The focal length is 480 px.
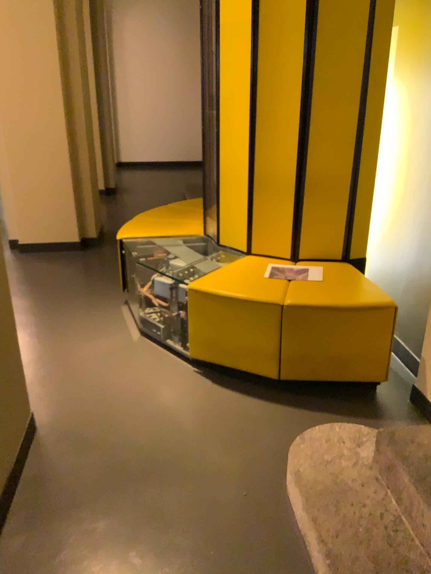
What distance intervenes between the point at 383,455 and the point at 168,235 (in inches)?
86.1

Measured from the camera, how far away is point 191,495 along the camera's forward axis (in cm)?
178

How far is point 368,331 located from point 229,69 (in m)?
1.59

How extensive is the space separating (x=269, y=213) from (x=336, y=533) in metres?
1.72

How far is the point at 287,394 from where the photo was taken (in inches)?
94.2

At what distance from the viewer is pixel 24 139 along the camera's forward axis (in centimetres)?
416

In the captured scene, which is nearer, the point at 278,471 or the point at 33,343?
the point at 278,471

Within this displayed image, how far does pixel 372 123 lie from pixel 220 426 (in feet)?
5.55

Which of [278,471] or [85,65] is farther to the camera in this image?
[85,65]

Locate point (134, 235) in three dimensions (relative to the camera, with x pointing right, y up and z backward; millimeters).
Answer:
(-557, 316, -3348)

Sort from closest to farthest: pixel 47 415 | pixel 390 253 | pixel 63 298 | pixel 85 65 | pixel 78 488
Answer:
pixel 78 488 → pixel 47 415 → pixel 390 253 → pixel 63 298 → pixel 85 65

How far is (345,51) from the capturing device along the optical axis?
2377mm

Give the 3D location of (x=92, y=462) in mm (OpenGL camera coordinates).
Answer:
(-494, -732, -1938)

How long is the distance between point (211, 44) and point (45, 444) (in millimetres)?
2238

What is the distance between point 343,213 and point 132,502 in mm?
1808

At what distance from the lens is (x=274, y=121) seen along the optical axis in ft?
8.36

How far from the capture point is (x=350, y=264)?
2.75 metres

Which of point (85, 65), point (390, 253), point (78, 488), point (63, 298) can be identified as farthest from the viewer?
point (85, 65)

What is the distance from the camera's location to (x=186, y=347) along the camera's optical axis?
8.63 feet

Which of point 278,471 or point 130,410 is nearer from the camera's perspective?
point 278,471

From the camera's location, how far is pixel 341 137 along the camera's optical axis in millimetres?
2512

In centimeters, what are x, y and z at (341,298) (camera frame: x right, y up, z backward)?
(59, -8, -225)

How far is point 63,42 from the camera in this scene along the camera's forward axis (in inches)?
157
